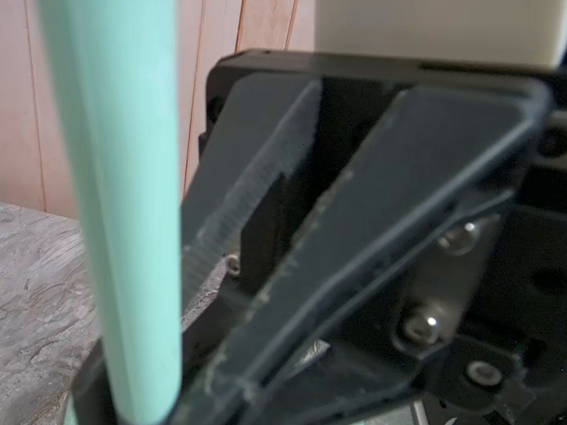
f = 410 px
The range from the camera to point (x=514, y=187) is four inches.
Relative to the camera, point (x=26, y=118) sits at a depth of twenty-four inches.
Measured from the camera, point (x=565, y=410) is fourteen inches away.
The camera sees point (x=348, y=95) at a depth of four inches.
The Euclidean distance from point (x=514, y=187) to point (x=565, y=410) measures fourteen inches.
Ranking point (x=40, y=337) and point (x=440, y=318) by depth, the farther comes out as point (x=40, y=337).
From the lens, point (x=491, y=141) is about three inches away.
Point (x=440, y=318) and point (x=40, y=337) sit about seventeen inches from each other.
